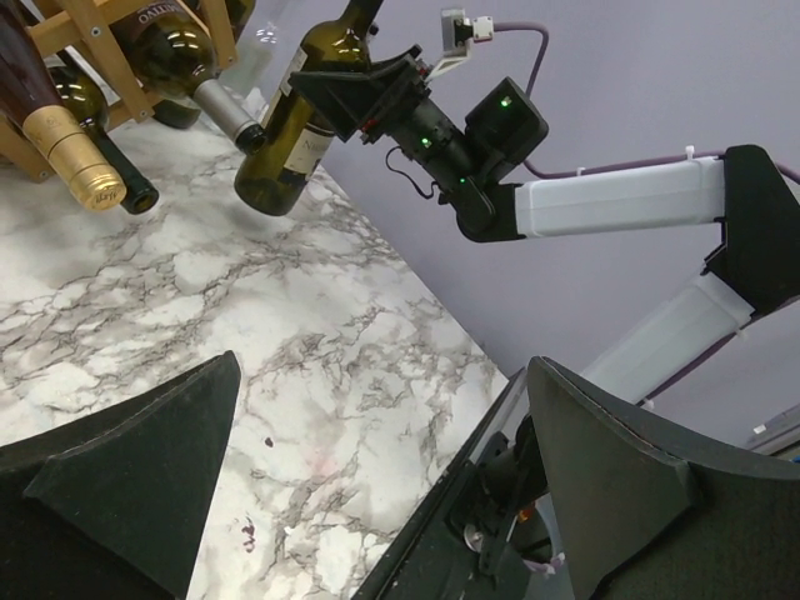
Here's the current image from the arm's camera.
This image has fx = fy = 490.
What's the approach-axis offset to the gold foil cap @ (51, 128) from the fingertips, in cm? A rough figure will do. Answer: Still 19 cm.
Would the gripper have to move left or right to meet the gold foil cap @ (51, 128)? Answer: Left for the gold foil cap @ (51, 128).
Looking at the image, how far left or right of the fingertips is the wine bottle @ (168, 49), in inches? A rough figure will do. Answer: Just about 8 in left.
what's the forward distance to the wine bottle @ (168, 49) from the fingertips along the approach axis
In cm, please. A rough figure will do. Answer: Approximately 36 cm.
